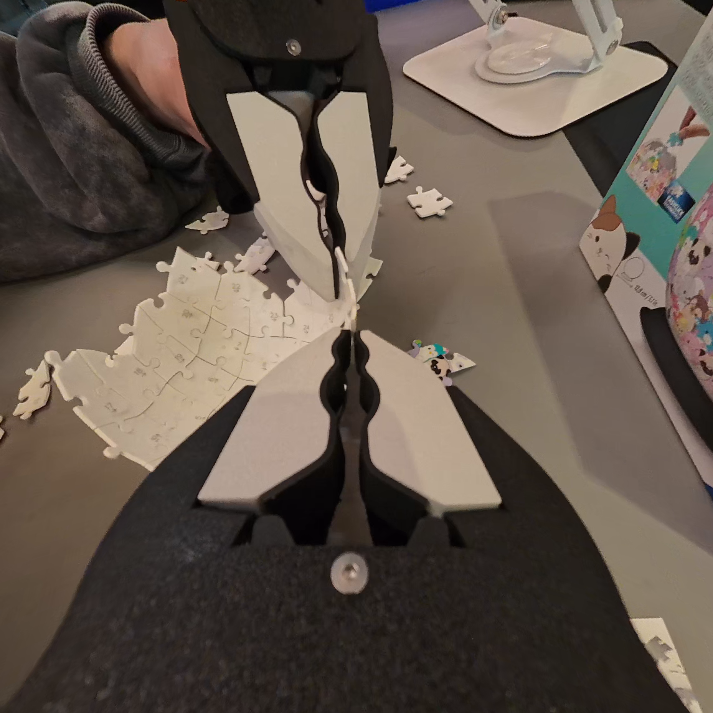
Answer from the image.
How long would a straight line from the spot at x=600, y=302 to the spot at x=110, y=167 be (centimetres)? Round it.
I get 34 cm.
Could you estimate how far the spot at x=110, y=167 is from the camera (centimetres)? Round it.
Around 22 cm.
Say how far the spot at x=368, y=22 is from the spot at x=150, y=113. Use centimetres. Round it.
It comes to 14 cm.
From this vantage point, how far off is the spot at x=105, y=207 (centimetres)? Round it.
It's about 24 cm away.
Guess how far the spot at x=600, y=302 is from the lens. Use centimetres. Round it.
Somewhere near 19 cm.
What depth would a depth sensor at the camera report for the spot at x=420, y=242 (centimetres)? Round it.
24 cm.
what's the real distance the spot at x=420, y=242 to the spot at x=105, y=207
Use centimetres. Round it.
My estimate is 24 cm.
